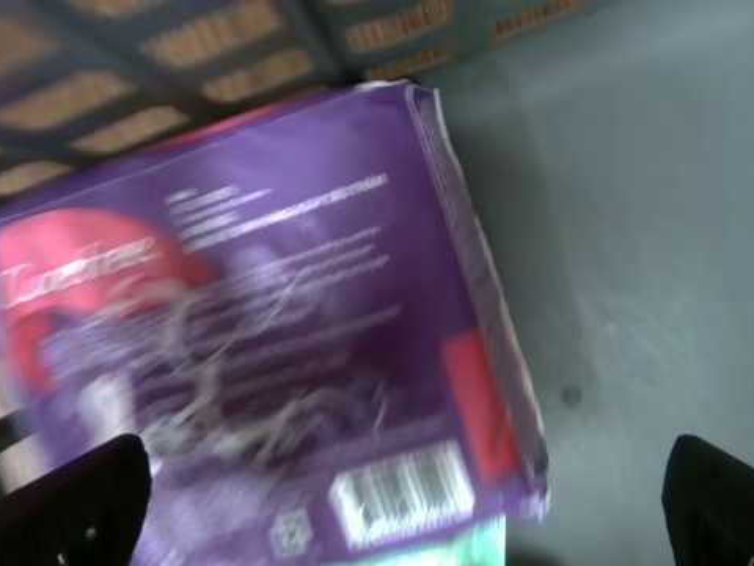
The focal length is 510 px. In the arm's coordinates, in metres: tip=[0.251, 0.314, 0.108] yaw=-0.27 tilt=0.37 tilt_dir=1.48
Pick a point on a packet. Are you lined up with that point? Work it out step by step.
Packet: pixel (233, 301)
Spot straight below the gripper: (402, 412)
Error right in the picture ≈ -0.040 m
Error up in the picture ≈ 0.027 m
Picture right, in the arm's axes = (cos(yaw), sin(yaw)) = (cos(-0.27), sin(-0.27)) = (0.964, -0.267)
Picture up, in the arm's axes = (-sin(yaw), cos(yaw)) = (0.267, 0.964)
Move = error right × picture right + error up × picture up = -0.040 × (0.964, -0.267) + 0.027 × (0.267, 0.964) = (-0.031, 0.037) m
Target = tip + move = (0.251, 0.314) + (-0.031, 0.037) = (0.220, 0.351) m
Distance to move = √((-0.031)² + 0.037²) = 0.048 m
Lined up (within 0.02 m)? 0.048 ≥ 0.02, so no
